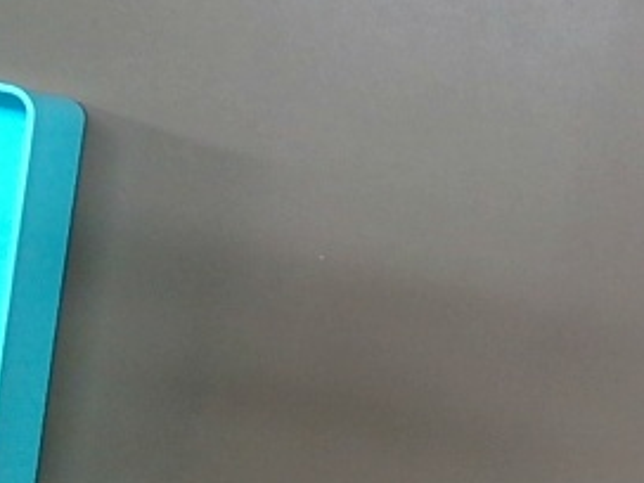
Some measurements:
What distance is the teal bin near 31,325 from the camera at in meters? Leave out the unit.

0.566

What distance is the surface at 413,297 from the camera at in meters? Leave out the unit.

0.588

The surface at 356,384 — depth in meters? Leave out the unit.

0.601

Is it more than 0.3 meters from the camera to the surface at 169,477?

yes

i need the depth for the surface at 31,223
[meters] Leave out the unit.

0.541

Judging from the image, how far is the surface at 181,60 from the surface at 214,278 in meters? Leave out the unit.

0.139

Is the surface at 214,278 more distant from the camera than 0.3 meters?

yes

